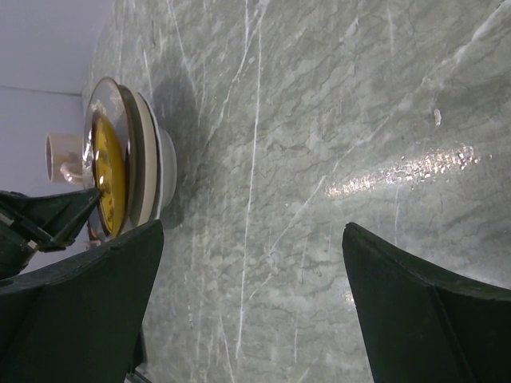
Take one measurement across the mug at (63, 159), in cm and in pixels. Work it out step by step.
Physical size ≈ 8.3 cm
Endpoints: (63, 181), (64, 133)
Size in pixels = sqrt((64 - 63)^2 + (181 - 133)^2) = 48 px
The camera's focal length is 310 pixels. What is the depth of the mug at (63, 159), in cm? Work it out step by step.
Distance from the camera = focal length * physical size / size in pixels = 310 * 8.3 / 48 = 53.6 cm
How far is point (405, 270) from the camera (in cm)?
8.7
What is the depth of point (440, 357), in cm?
6.7
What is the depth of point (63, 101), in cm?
85.8
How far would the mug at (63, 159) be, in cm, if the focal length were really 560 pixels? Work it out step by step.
Distance from the camera = focal length * physical size / size in pixels = 560 * 8.3 / 48 = 96.8 cm
